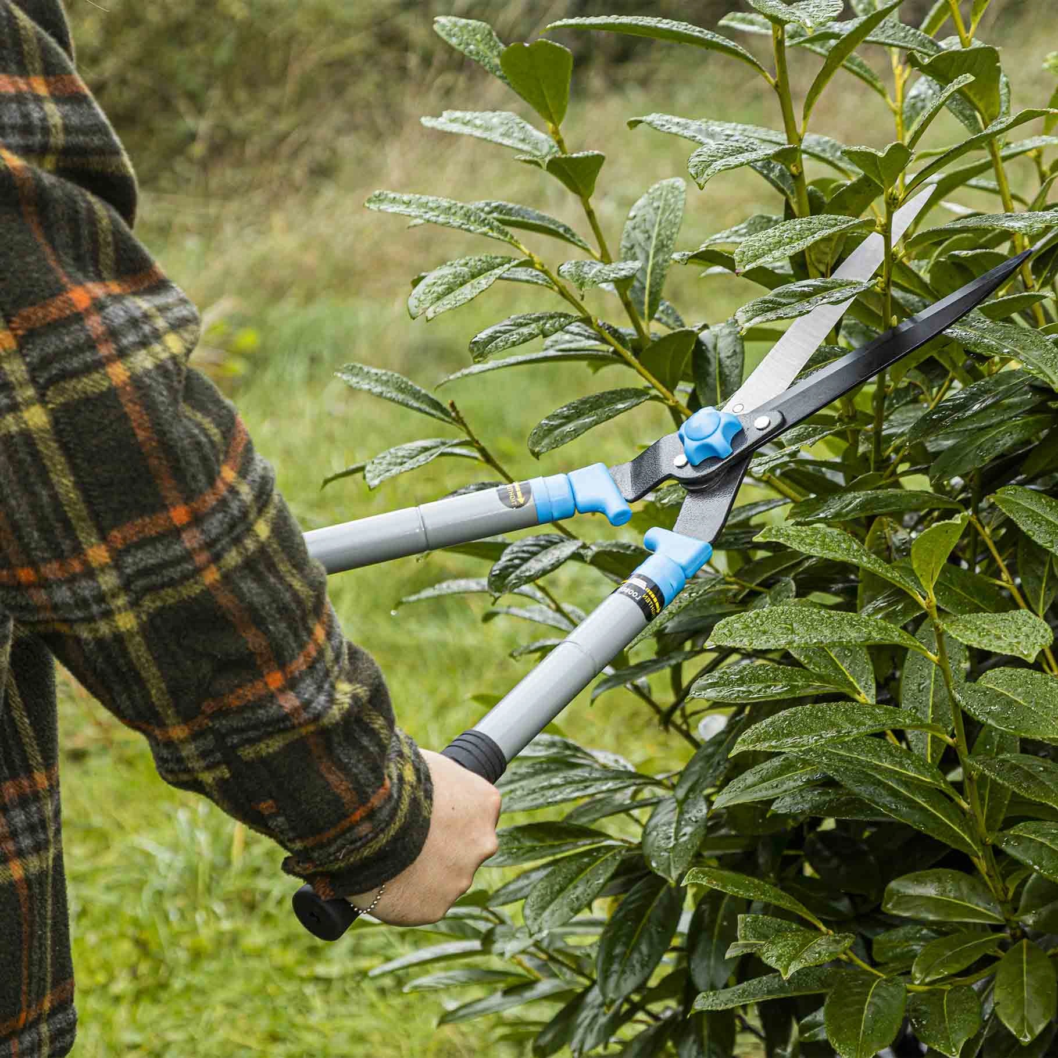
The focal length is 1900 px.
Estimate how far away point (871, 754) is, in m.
1.289
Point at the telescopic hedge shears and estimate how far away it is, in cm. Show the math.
Location: (626, 483)
Edges: (293, 901), (1028, 251)
Span in pixels = sqrt((1028 - 293)**2 + (901 - 251)**2) = 981 px
True span ~ 74.8 cm
Depth = focal length * true span / span in pixels = 1900 * 74.8 / 981 = 144.9 cm
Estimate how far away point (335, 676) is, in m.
1.246
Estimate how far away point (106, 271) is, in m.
1.208
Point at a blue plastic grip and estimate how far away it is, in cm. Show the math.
Location: (580, 495)
Edges: (532, 494), (623, 497)
Span in pixels = sqrt((623 - 532)**2 + (497 - 494)**2) = 91 px
True span ~ 7.1 cm
Depth = focal length * true span / span in pixels = 1900 * 7.1 / 91 = 148.2 cm
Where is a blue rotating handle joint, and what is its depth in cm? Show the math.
Location: (708, 435)
Edges: (683, 452), (737, 416)
Span in pixels = sqrt((737 - 683)**2 + (452 - 416)**2) = 65 px
True span ~ 5.0 cm
Depth = focal length * true span / span in pixels = 1900 * 5.0 / 65 = 146.2 cm
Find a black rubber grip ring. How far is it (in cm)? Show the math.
Location: (477, 754)
Edges: (452, 742), (506, 769)
Span in pixels = sqrt((506 - 452)**2 + (769 - 742)**2) = 60 px
True span ~ 4.3 cm
Depth = focal length * true span / span in pixels = 1900 * 4.3 / 60 = 136.2 cm
